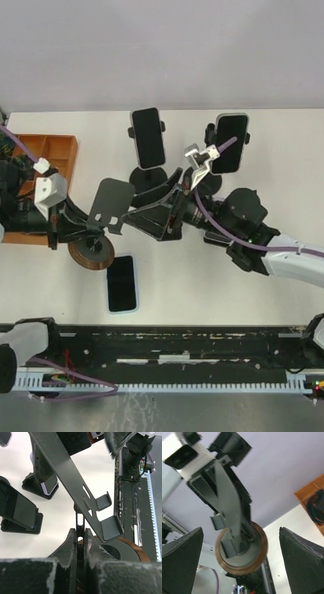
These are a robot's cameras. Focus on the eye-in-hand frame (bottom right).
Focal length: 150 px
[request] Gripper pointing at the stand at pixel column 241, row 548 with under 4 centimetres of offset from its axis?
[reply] no
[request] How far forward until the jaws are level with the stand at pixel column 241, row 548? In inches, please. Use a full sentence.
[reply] The fingertips would come level with the stand at pixel column 241, row 548 after a forward move of 0.8 inches.
